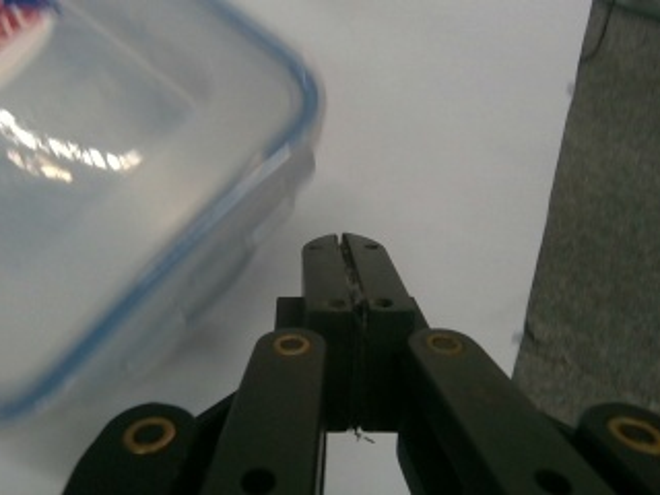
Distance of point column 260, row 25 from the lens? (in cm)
Approx. 21.2 cm

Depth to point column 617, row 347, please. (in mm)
Approx. 937 mm

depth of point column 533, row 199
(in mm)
Approx. 203 mm

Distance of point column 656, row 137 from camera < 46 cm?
No

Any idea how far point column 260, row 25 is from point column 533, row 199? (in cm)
Approx. 14.9 cm

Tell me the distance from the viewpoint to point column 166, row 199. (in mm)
Approx. 183 mm

